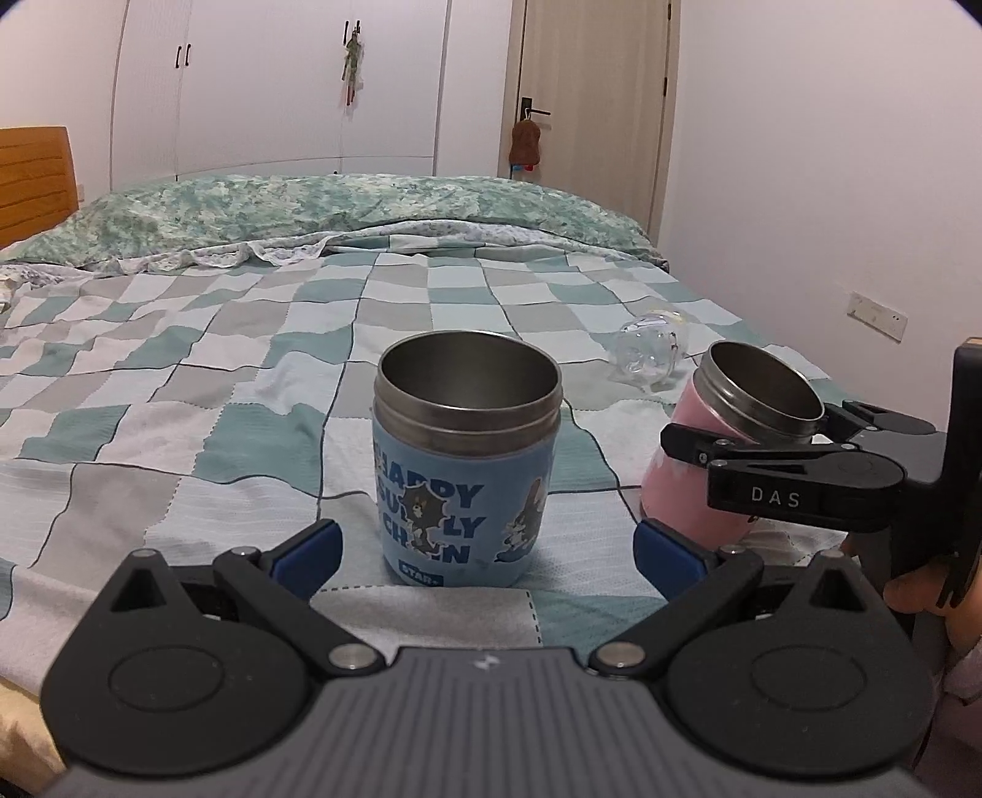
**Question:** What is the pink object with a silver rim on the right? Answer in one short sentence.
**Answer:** It is a pink cup or tumbler with a metal rim.

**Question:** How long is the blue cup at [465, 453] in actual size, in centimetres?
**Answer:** Somewhere around 11.8 centimeters.

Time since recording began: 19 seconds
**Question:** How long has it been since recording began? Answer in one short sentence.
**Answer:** It has been 19 seconds since recording began.

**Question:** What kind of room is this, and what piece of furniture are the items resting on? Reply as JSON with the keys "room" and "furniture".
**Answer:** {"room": "bedroom", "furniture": "bed"}

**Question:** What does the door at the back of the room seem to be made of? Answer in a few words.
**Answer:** Light-coloured wood

